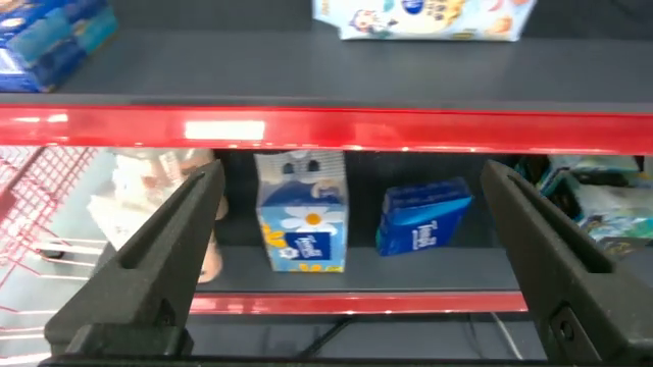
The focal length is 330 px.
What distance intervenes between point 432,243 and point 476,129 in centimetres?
39.8

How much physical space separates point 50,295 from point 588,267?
4.493 feet

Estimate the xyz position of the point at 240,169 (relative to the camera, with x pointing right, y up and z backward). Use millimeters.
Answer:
(-196, 33, -789)

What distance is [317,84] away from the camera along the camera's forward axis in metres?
0.328

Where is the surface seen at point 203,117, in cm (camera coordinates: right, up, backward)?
(-11.1, 6.1, -31.0)

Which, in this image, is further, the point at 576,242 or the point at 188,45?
the point at 188,45

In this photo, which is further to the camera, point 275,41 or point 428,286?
point 428,286

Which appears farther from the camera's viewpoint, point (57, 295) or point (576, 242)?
point (57, 295)

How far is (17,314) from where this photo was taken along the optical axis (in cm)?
100.9

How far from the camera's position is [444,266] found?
2.152 ft

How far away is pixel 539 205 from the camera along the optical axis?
0.329 ft

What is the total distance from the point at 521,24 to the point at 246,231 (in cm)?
58.0

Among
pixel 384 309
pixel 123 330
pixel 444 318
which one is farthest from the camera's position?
pixel 444 318

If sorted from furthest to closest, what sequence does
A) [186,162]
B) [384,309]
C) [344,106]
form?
[384,309], [186,162], [344,106]

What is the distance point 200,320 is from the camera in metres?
0.980

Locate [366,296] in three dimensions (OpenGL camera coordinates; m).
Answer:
(0.077, -0.205, -0.617)

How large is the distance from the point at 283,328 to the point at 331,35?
82.2 centimetres

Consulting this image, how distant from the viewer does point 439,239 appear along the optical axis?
2.157ft

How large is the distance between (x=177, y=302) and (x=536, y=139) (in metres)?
0.335

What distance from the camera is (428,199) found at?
1.882 feet

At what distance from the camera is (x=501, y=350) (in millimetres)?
906

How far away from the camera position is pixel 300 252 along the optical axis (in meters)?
0.589

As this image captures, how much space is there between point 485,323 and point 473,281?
414 millimetres
